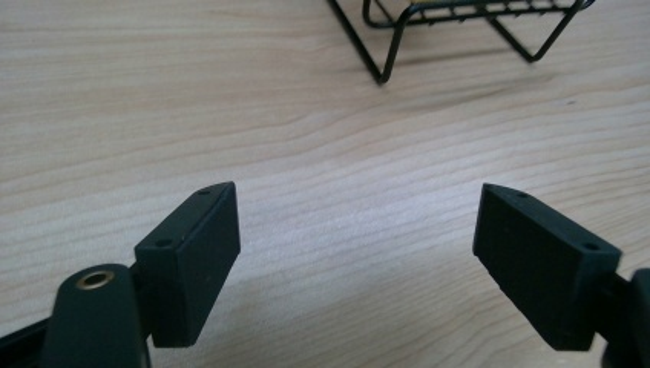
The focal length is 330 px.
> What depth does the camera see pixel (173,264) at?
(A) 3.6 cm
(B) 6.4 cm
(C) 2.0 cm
B
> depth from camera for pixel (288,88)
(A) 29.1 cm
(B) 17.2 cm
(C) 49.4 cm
B
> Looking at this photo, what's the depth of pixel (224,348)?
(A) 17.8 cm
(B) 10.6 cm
B
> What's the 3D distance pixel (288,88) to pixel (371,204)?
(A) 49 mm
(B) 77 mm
B
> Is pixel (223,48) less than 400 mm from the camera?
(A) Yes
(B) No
A
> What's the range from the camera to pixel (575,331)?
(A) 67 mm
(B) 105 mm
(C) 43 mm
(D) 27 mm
A
